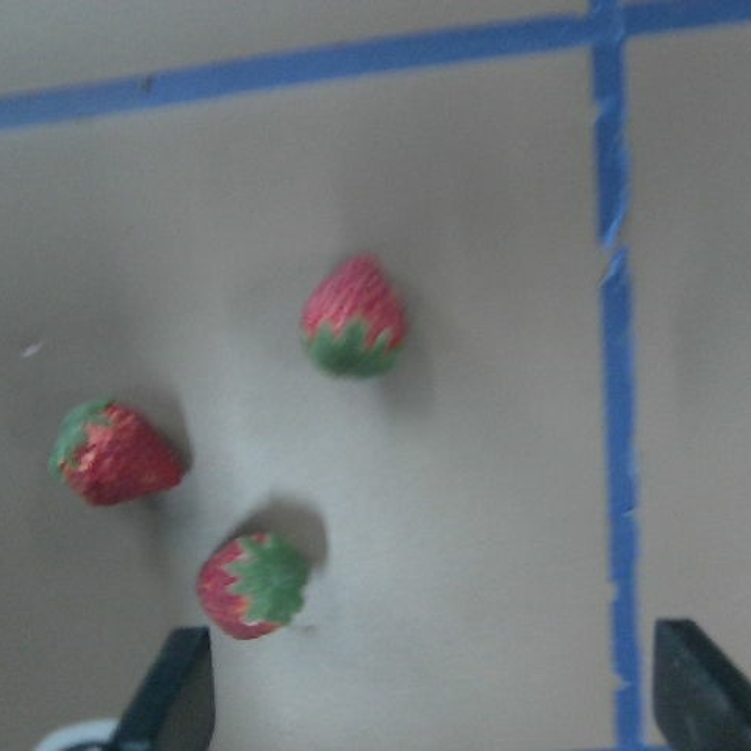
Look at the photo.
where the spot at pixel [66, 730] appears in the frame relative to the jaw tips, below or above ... below
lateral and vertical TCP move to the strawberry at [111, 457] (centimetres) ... left: 9, up: 3
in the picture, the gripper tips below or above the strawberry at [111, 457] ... below
